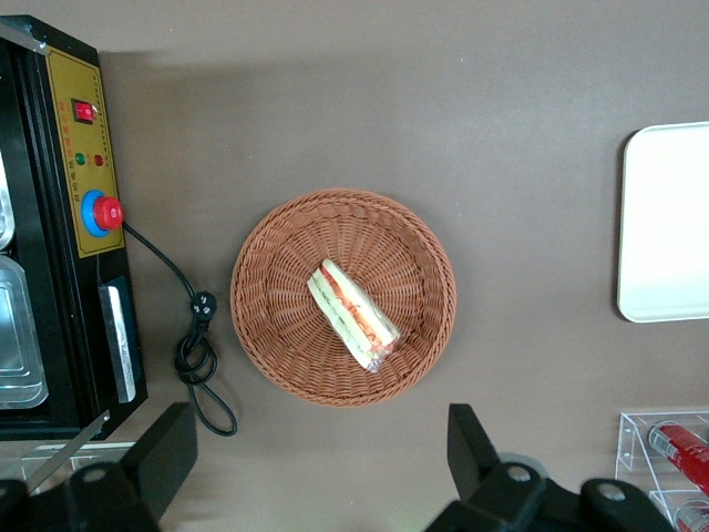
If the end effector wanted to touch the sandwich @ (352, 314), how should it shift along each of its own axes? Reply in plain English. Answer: The fingertips will meet the sandwich @ (352, 314) after a gripper-frame move of 0.008 m to the right, 0.058 m down and 0.354 m forward.
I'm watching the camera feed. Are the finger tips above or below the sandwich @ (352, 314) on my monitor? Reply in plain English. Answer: In the picture, the finger tips are below the sandwich @ (352, 314).
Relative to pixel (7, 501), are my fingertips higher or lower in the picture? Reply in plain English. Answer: The fingertips are higher in the picture.
